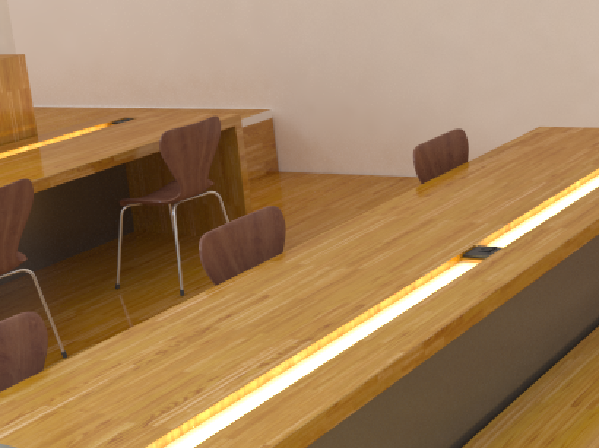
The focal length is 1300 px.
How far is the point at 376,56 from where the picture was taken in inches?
280

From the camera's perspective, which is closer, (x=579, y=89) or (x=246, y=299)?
(x=246, y=299)

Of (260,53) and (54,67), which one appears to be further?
(54,67)

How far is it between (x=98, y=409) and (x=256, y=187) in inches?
183

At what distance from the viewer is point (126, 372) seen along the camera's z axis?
2.94 meters

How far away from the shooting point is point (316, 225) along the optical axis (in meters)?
6.40

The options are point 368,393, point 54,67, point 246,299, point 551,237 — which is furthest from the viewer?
point 54,67

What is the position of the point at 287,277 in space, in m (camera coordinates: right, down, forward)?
(-0.03, 0.14, 3.49)

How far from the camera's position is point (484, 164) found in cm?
455

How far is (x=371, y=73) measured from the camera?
7.17m

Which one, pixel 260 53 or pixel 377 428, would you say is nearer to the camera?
pixel 377 428

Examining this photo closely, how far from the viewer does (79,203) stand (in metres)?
6.38

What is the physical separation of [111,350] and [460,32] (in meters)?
4.11

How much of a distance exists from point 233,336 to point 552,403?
2.71ft

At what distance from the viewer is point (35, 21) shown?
8543 mm

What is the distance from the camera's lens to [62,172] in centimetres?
528

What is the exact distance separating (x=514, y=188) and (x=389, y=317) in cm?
116

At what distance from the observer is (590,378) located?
3.36m

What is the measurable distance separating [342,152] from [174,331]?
434 centimetres

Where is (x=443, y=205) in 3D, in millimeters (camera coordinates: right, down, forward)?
(452, -59, 4056)

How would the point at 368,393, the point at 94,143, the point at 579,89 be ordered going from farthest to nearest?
the point at 579,89
the point at 94,143
the point at 368,393

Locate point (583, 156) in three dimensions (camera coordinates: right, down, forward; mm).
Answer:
(999, -235, 4486)

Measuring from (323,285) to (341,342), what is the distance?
39 cm
